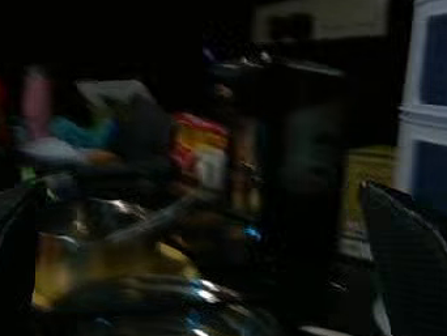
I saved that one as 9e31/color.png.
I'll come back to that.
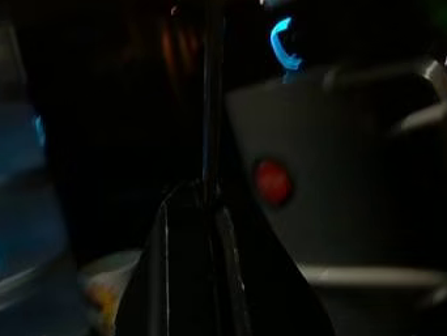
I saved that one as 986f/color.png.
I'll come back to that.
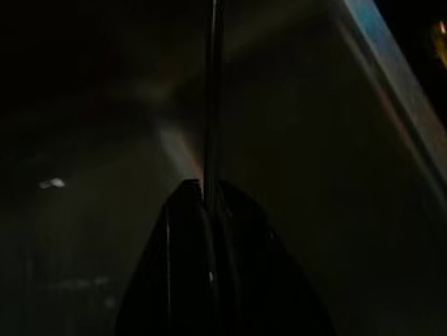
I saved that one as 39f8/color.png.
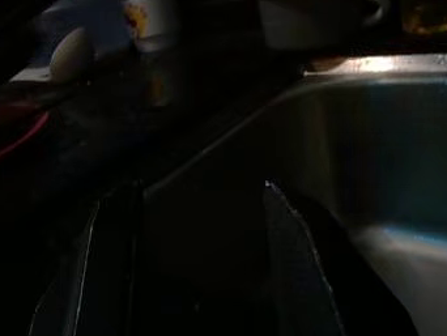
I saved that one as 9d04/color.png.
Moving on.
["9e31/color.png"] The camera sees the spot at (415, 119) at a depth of 18.6 inches.
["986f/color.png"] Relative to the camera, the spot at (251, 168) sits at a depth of 16.7 inches.
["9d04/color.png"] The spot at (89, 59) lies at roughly 26.3 inches from the camera.
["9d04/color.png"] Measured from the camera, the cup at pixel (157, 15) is 28.4 inches away.
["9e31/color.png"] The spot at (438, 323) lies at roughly 3.4 inches from the camera.
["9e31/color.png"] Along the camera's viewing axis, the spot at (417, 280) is 3.7 inches out.
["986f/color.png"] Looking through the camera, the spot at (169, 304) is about 2.8 inches away.
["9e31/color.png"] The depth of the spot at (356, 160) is 28.1 inches.
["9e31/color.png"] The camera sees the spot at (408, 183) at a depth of 19.2 inches.
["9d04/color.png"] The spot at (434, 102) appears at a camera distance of 19.1 inches.
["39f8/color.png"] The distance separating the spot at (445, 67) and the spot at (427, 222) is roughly 4.3 inches.
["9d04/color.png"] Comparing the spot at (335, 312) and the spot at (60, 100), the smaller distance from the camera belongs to the spot at (335, 312).
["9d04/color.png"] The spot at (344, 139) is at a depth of 21.0 inches.
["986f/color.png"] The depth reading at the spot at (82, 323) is 22.6 inches.
